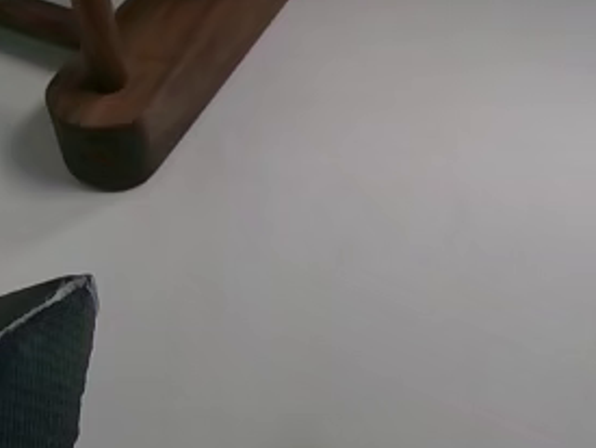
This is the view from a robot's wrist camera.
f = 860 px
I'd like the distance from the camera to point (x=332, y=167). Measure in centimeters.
20.0 centimeters
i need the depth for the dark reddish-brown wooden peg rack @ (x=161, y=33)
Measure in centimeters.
19.9 centimeters
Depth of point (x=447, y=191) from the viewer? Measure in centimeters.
19.3 centimeters
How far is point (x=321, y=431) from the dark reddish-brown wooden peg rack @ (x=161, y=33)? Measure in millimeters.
100 millimeters
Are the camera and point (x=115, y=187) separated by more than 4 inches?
yes
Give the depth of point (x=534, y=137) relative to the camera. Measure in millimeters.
203 millimeters
